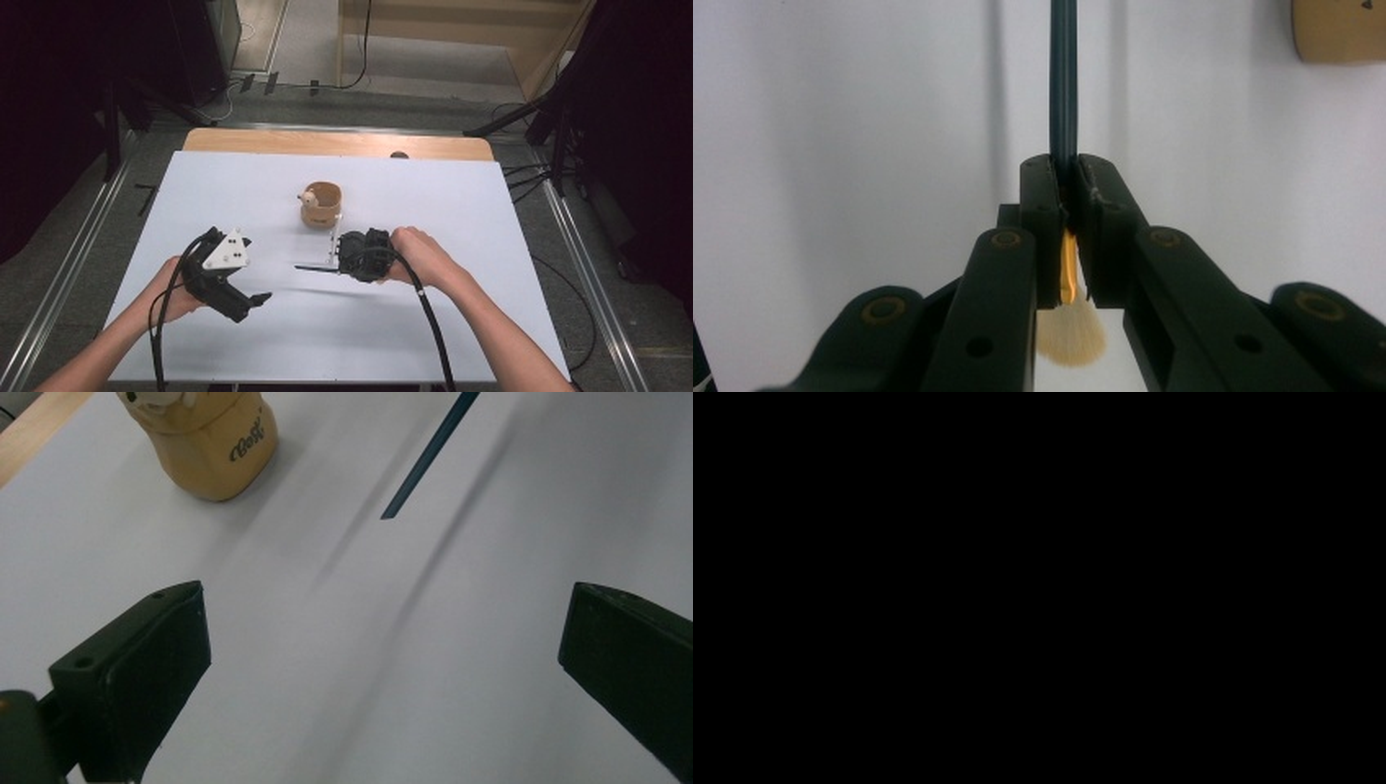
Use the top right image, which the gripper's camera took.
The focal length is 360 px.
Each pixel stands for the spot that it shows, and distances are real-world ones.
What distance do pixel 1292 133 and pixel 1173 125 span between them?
0.219 feet

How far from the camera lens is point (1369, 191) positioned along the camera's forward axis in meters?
0.195

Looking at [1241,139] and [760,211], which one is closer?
[760,211]

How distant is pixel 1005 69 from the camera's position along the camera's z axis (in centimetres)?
15.7

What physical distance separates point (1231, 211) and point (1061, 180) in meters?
0.131

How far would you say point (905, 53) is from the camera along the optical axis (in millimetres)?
151

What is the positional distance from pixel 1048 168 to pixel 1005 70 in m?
0.082

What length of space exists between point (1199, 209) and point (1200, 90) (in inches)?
2.35

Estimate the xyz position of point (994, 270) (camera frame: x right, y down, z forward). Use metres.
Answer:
(-0.008, 0.013, 0.064)

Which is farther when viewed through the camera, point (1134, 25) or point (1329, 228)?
point (1329, 228)

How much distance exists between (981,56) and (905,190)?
0.225 ft

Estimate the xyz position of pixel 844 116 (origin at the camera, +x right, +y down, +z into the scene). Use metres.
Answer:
(-0.084, -0.034, 0.152)

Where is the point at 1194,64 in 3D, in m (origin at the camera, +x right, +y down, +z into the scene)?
(0.074, -0.063, 0.168)

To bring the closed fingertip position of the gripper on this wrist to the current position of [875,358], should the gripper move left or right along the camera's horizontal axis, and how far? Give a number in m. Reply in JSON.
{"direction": "left", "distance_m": 0.032}

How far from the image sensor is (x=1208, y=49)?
0.168m

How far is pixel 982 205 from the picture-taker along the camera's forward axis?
0.551 ft

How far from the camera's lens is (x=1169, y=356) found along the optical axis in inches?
2.49

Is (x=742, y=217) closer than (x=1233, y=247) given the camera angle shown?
Yes

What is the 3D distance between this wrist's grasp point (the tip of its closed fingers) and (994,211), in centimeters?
6.4

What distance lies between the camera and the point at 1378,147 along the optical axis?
191mm

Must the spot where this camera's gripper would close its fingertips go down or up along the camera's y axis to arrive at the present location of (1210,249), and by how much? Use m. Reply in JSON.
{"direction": "down", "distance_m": 0.022}

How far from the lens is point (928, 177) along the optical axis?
0.531 feet

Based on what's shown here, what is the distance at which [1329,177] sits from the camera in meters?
0.190

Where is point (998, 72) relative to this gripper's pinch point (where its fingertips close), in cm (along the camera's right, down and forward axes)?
(-2.7, -6.1, 4.5)

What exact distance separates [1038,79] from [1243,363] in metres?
0.139
